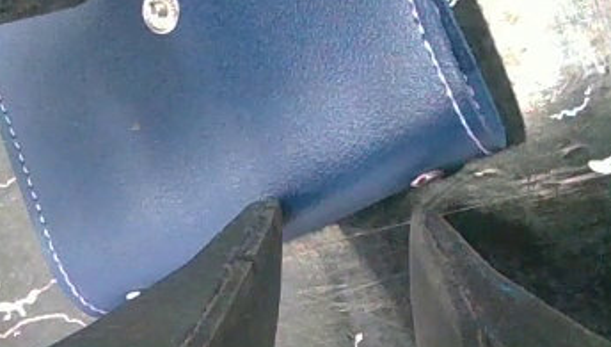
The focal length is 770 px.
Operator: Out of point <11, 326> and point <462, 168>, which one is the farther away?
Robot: point <11, 326>
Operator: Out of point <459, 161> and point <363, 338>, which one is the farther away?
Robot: point <363, 338>
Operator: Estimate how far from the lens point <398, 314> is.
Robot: 16.0 cm
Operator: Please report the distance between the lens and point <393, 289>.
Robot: 16.0 cm
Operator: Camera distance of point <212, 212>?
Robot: 15.7 cm
